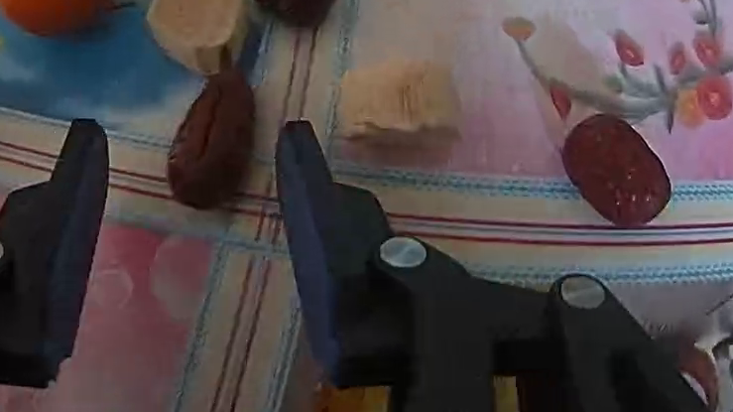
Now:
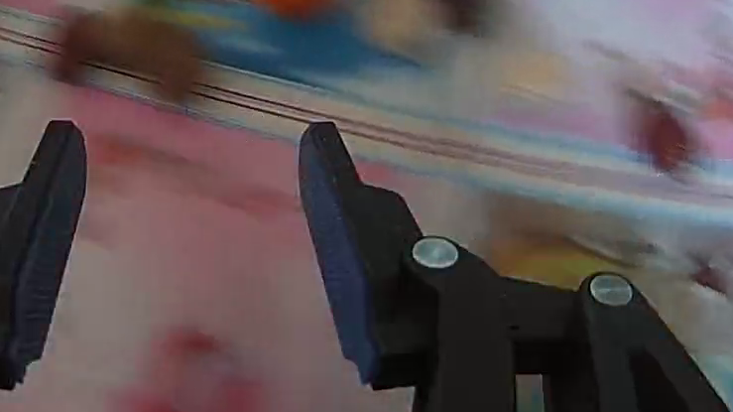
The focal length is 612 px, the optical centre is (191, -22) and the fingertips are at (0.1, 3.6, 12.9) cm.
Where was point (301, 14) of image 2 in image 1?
[64, 20]
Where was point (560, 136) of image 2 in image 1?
[446, 173]
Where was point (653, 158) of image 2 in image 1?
[592, 193]
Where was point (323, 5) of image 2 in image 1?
[104, 4]
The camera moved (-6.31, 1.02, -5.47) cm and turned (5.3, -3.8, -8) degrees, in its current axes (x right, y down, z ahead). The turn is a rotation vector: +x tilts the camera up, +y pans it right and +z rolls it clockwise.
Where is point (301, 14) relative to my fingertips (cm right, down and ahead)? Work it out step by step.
Same point in image 1: (64, 20)
Lens distortion: small
With the camera's turn undone = (64, 20) rotated by (-5.3, 3.8, 8) degrees = (96, 61)
Disparity in x = 96 - 301 = -205 px
Pixels from centre = 96 - 191 = -95 px
Depth = (focal length * move right - pixels from centre * move ahead) / disparity = (612 * (-6.31) - (-95) * (-5.47)) / (-205) = (-3861.72 - 519.65) / (-205) = -4381.37 / (-205) = 21.4 cm
Right of the camera = (x - centre x) * depth / focal length = (301 - 191) * 21.4 / 612 = 3.8 cm
Down from the camera = (y - centre y) * depth / focal length = (14 - (-22)) * 21.4 / 612 = 1.3 cm
Offset = (right, down, depth) - fingertips = (3.8, 1.3, 21.4) - (0.1, 3.6, 12.9) = (3.7, -2.3, 8.5) cm
Between the fingers? no
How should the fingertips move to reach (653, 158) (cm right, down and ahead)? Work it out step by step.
Same point in image 1: (592, 193)
Lens distortion: significant, but it mostly cancels in the depth
With the camera's turn undone = (592, 193) rotated by (-5.3, 3.8, 8) degrees = (630, 334)
Disparity in y = 334 - 158 = 176 px
Pixels from centre = 334 - (-22) = 356 px
Depth = (focal length * move down - pixels from centre * move ahead) / disparity = (612 * 1.02 - 356 * (-5.47)) / 176 = (624.24 - (-1947.32)) / 176 = 2571.56 / 176 = 14.6 cm
Right of the camera: about 14.6 cm
Down from the camera: about 5.7 cm
Offset = (right, down, depth) - fingertips = (14.6, 5.7, 14.6) - (0.1, 3.6, 12.9) = (14.5, 2.1, 1.7) cm
Between the fingers? no
